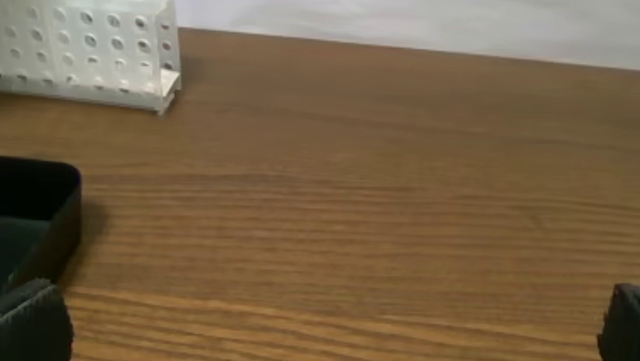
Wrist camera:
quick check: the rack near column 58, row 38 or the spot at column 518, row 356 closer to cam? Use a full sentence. Between the rack near column 58, row 38 and the spot at column 518, row 356, the one that comes first in depth is the spot at column 518, row 356.
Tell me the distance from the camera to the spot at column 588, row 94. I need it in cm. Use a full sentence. The spot at column 588, row 94 lies at roughly 56.4 cm from the camera.
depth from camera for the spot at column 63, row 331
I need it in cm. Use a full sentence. From the lens, the spot at column 63, row 331 is about 10.1 cm away.
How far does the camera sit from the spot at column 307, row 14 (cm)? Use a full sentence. From the look of it, the spot at column 307, row 14 is 60.8 cm from the camera.
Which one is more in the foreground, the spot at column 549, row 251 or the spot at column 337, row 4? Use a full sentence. In the depth comparison of the spot at column 549, row 251 and the spot at column 337, row 4, the closer one is the spot at column 549, row 251.
